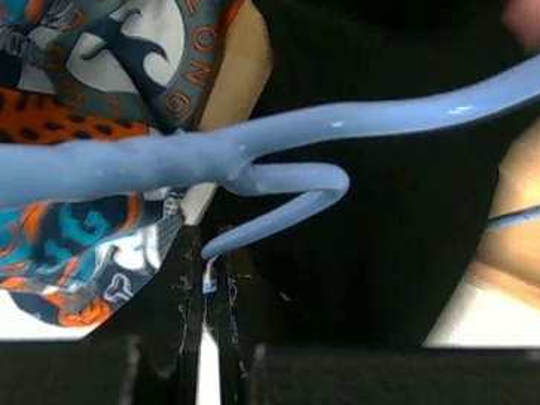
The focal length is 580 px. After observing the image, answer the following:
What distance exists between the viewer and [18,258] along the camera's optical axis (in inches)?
11.40

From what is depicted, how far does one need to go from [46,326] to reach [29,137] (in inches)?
10.01

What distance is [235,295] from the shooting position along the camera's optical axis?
0.100m

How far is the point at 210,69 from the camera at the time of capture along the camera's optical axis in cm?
43.5

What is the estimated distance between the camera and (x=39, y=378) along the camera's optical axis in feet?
0.108

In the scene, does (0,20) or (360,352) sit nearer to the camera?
(360,352)

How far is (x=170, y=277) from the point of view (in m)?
0.107

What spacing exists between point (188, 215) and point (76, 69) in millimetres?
167

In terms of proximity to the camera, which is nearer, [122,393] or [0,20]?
[122,393]

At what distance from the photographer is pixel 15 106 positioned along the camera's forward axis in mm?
302

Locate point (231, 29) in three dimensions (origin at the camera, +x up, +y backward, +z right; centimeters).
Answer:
(15.4, -50.8, -3.5)

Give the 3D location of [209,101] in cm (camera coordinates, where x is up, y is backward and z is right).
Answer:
(8.8, -50.2, -5.4)

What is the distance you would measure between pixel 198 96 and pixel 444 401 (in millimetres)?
418

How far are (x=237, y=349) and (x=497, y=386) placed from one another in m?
0.047

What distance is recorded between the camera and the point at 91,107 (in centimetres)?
36.3

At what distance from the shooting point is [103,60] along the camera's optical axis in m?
0.399

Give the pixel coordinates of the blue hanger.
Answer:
[110,167]

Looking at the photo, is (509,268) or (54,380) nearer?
(54,380)
